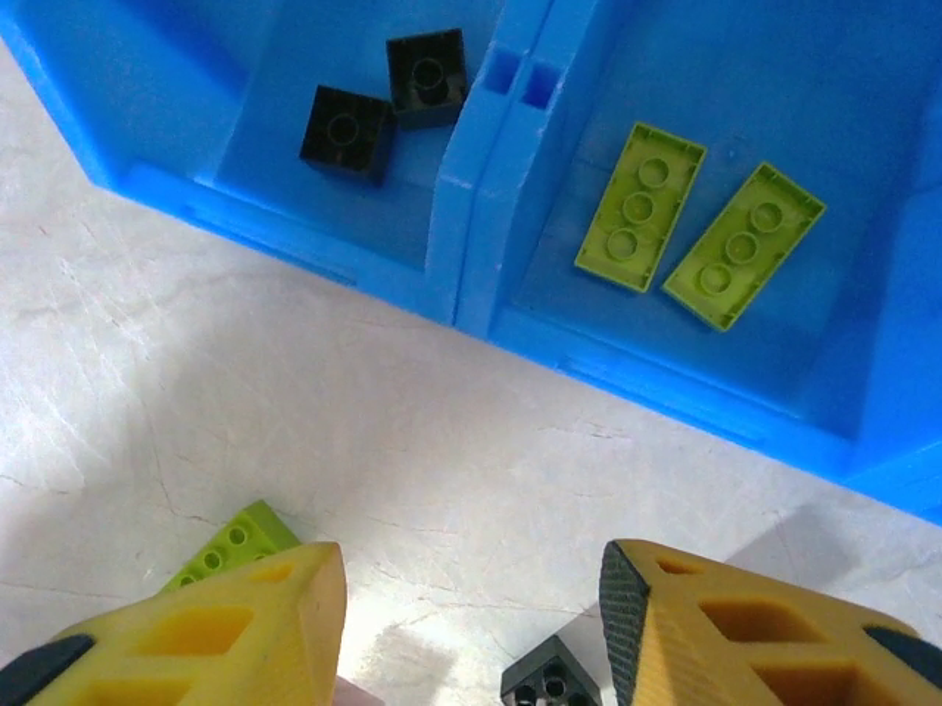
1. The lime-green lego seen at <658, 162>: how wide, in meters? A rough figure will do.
roughly 0.03 m
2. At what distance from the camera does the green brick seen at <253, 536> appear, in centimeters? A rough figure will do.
roughly 25 cm
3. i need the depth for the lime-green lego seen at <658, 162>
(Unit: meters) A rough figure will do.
roughly 0.24 m
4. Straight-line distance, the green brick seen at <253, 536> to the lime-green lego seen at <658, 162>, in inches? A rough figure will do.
roughly 9 in
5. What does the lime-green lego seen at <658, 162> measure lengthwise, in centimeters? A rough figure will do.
roughly 6 cm
